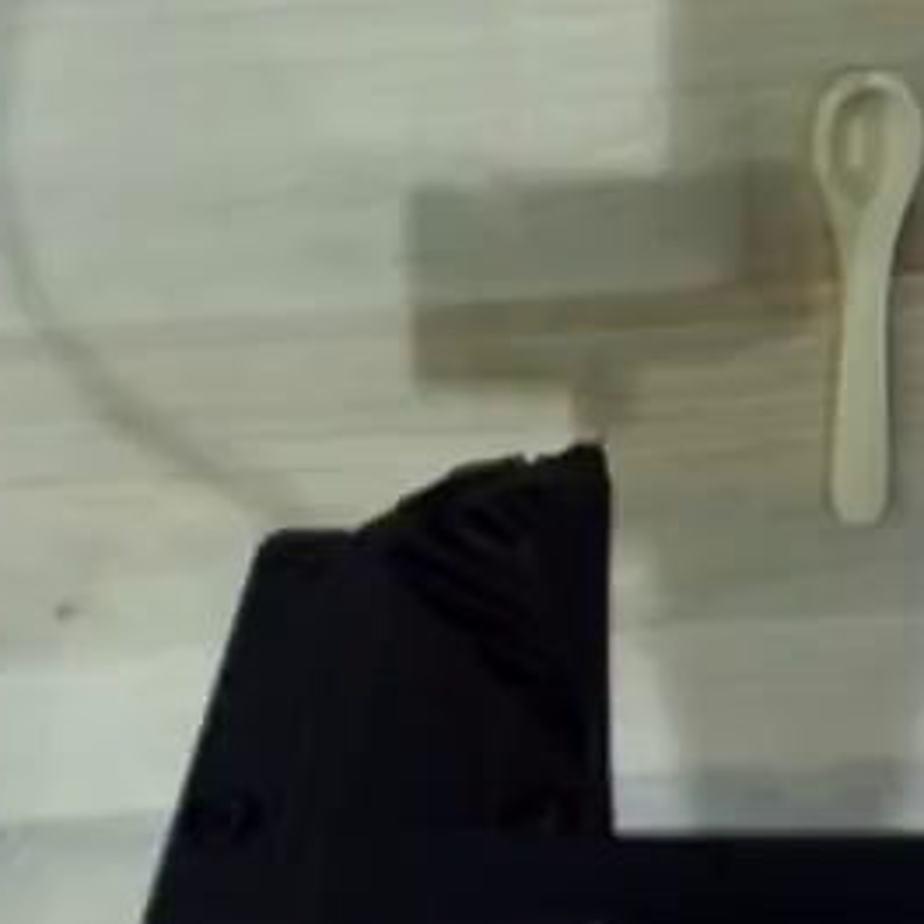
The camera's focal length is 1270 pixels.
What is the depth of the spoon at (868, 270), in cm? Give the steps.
Actual size ≈ 11.1 cm
Endpoints: (868, 71), (868, 523)
Size in pixels = 523 - 71 = 452 px
Distance = focal length · actual size / size in pixels = 1270 · 11.1 / 452 = 31.2 cm
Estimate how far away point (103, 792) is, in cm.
34.4
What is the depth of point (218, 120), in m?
0.288
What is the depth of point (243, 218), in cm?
29.5
